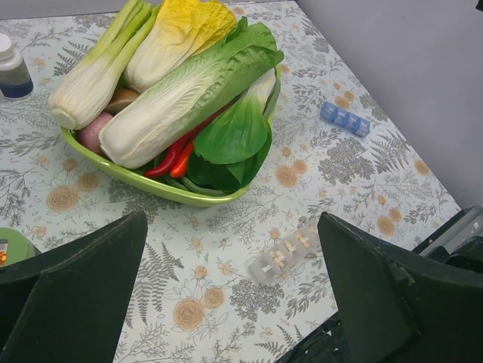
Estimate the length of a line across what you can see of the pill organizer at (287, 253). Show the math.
Real span ≈ 4.1 cm
Edges: (280, 242), (296, 264)
Span in the image = √((296 - 280)² + (264 - 242)²) = 27 px
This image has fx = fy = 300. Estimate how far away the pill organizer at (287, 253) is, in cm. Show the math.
Distance = focal length × real span / span in the image = 300 × 4.1 / 27 = 45.6 cm
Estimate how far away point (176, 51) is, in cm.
46.0
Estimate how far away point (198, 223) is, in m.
0.459
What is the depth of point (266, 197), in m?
0.517
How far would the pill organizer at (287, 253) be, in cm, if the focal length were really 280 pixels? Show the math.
Distance = focal length × real span / span in the image = 280 × 4.1 / 27 = 42.5 cm
